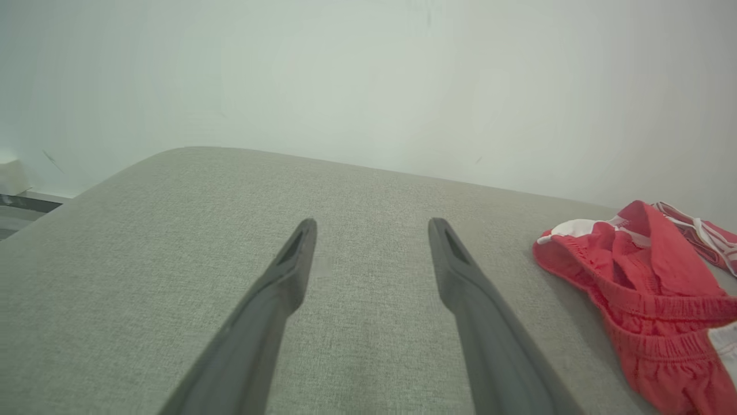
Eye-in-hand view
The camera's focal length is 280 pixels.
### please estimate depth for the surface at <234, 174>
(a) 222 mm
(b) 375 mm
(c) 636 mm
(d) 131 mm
b

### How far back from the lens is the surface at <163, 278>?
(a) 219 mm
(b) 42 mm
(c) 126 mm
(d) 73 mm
a

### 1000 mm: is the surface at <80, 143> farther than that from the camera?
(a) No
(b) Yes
a

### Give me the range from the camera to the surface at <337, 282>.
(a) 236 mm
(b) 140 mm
a

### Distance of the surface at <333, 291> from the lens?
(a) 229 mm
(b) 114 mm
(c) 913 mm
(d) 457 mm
a

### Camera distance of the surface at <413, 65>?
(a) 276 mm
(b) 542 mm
b

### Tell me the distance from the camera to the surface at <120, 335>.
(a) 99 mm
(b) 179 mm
b

